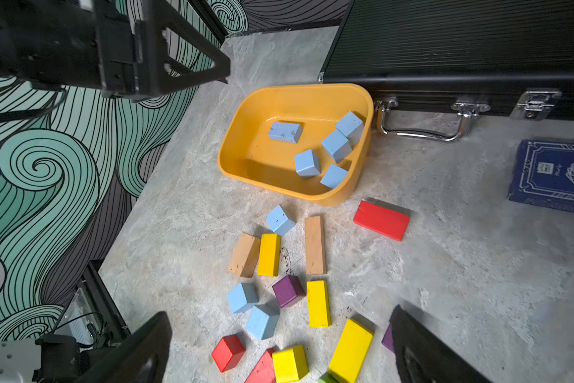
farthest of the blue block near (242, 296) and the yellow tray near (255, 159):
the yellow tray
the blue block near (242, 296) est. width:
41 mm
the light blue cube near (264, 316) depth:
296 mm
